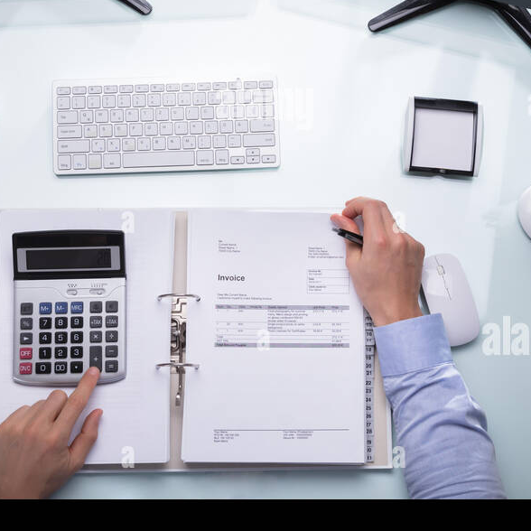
| the white keyboard at x=163, y=125 camera distance | 105.3cm |
| the notebook page at x=144, y=337 camera depth | 98.4cm |
| the spot at pixel x=233, y=218 distance from lens | 101.9cm |
